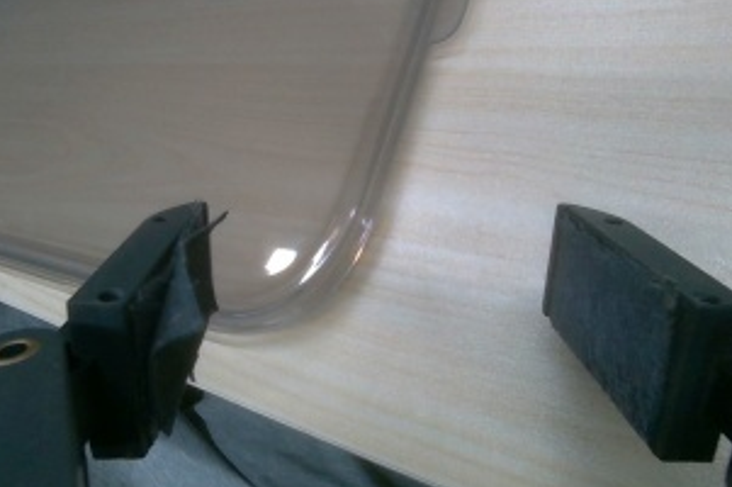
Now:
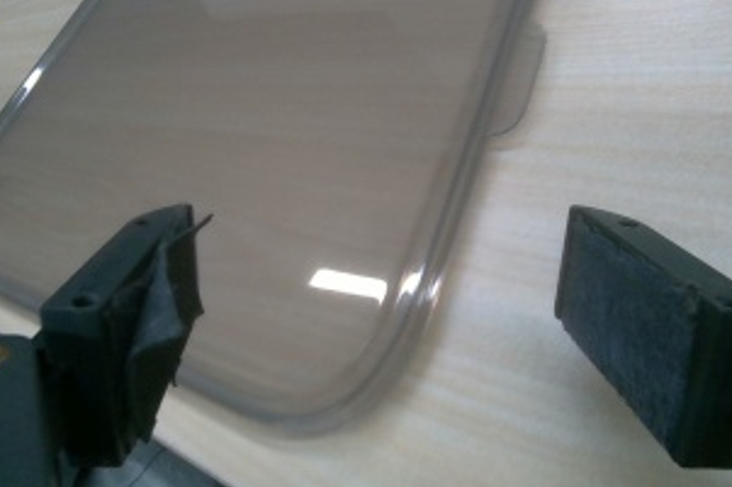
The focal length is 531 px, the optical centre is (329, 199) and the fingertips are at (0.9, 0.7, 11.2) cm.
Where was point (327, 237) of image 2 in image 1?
[273, 151]
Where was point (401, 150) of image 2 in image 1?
[346, 65]
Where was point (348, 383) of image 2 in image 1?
[299, 278]
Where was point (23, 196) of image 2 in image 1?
out of view
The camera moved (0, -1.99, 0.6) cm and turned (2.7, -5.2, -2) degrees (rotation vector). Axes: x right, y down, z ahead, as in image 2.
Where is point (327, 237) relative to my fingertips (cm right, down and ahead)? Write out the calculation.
Same point in image 1: (273, 151)
Lens distortion: small
With the camera's turn undone = (273, 151) rotated by (-2.7, 5.2, 2) degrees = (323, 175)
Disparity in y = 175 - 237 = -62 px
Pixels from centre = 175 - 199 = -24 px
Depth = (focal length · move down - pixels from centre · move ahead) / disparity = (531 · (-1.99) - (-24) · 0.6) / (-62) = (-1056.69 - (-14.4)) / (-62) = -1042.29 / (-62) = 16.8 cm
Right of the camera = (x - centre x) · depth / focal length = (327 - 329) · 16.8 / 531 = -0.1 cm
Down from the camera = (y - centre y) · depth / focal length = (237 - 199) · 16.8 / 531 = 1.2 cm
Offset = (right, down, depth) - fingertips = (-0.1, 1.2, 16.8) - (0.9, 0.7, 11.2) = (-1.0, 0.5, 5.6) cm
If I closed now, would that point be between the fingertips? no
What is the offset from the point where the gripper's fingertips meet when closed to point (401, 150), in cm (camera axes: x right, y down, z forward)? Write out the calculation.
Same point in image 1: (346, 65)
Lens distortion: small
With the camera's turn undone = (346, 65) rotated by (-2.7, 5.2, 2) degrees = (398, 92)
Disparity in y = 92 - 150 = -58 px
Pixels from centre = 92 - 199 = -107 px
Depth = (focal length · move down - pixels from centre · move ahead) / disparity = (531 · (-1.99) - (-107) · 0.6) / (-58) = (-1056.69 - (-64.2)) / (-58) = -992.49 / (-58) = 17.1 cm
Right of the camera = (x - centre x) · depth / focal length = (401 - 329) · 17.1 / 531 = 2.3 cm
Down from the camera = (y - centre y) · depth / focal length = (150 - 199) · 17.1 / 531 = -1.6 cm
Offset = (right, down, depth) - fingertips = (2.3, -1.6, 17.1) - (0.9, 0.7, 11.2) = (1.4, -2.3, 5.9) cm
If I closed now, would that point be between the fingertips? no
